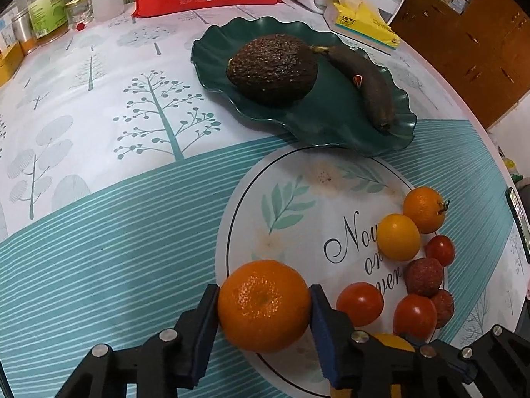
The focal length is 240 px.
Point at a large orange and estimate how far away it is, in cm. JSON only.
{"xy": [265, 304], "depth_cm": 9.9}
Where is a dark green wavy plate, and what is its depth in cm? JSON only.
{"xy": [324, 123], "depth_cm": 18.5}
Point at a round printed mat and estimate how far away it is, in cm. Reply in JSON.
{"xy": [288, 202], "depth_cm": 15.8}
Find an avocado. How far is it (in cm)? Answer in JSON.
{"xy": [272, 69], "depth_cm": 13.6}
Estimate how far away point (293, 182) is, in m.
0.16
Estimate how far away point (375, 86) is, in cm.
18.8
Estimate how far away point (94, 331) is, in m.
0.10
